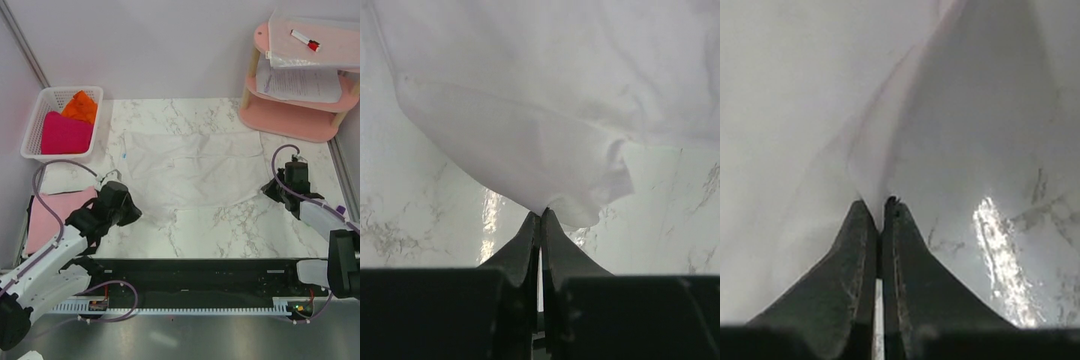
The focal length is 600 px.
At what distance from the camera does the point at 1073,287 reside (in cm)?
17.0

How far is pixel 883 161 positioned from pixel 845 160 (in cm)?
1.4

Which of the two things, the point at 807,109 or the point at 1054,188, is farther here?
the point at 807,109

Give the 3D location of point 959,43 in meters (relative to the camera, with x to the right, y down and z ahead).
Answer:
(0.017, -0.039, 0.167)

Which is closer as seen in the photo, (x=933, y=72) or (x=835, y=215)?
(x=933, y=72)

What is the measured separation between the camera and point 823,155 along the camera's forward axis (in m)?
0.197

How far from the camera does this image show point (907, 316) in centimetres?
8.1

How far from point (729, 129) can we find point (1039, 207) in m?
0.112

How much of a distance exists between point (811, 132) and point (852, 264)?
0.101 m

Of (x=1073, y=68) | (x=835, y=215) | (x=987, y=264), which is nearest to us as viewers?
(x=1073, y=68)

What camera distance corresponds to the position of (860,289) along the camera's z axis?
0.302ft

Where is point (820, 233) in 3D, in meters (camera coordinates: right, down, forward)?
(-0.027, 0.018, 0.206)

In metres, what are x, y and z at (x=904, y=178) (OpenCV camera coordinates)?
(0.001, -0.001, 0.185)

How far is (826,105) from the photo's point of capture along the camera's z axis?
0.192m

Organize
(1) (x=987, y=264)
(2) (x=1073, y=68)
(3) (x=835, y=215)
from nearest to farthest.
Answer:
(2) (x=1073, y=68) < (1) (x=987, y=264) < (3) (x=835, y=215)

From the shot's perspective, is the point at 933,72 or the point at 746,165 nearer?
the point at 933,72

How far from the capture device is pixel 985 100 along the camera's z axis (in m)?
0.168

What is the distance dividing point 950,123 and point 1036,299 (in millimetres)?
56

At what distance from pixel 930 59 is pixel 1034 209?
52 millimetres

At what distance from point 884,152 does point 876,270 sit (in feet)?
0.282

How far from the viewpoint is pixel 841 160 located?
0.194m

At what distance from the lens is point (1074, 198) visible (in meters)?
0.164

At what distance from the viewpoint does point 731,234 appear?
0.735 feet
